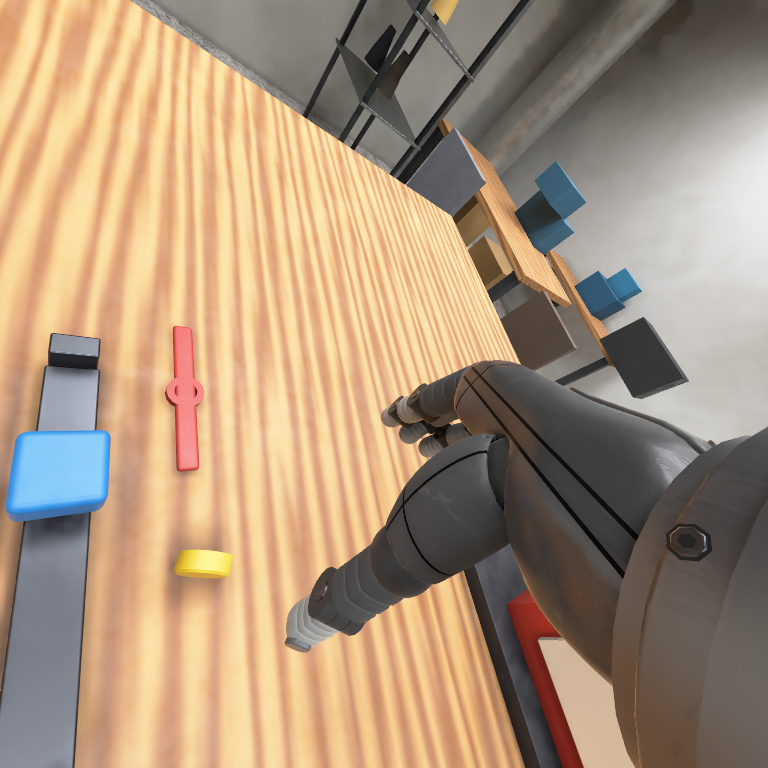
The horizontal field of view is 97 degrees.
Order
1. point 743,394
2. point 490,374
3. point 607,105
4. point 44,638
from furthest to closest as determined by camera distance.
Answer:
point 607,105 > point 743,394 > point 44,638 > point 490,374

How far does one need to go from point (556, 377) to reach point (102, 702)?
11.424 ft

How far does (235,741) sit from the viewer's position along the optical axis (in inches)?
10.67

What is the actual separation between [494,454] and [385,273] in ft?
2.428

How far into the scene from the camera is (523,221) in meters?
2.463

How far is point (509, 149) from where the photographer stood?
2980 mm

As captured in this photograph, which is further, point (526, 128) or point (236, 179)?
point (526, 128)

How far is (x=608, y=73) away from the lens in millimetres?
3050

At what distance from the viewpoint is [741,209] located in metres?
2.365

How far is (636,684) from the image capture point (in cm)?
3.6

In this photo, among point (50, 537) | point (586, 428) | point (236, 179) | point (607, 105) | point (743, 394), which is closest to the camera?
point (586, 428)

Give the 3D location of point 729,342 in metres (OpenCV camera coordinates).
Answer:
(2.404, -0.289, 2.362)

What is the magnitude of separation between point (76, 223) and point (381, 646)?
1.906ft

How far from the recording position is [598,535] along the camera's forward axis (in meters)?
0.049

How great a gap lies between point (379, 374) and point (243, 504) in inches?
12.18

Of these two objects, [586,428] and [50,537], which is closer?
[586,428]

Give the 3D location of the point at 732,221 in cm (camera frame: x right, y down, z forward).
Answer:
(245.8, -114.6, 239.4)

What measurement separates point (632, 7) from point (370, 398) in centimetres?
355.7

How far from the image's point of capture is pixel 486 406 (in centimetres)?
9.1

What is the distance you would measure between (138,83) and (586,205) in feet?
11.811

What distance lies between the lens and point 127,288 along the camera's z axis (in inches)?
14.98

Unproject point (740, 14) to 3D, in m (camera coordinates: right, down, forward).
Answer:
(2.562, -2.655, 2.440)
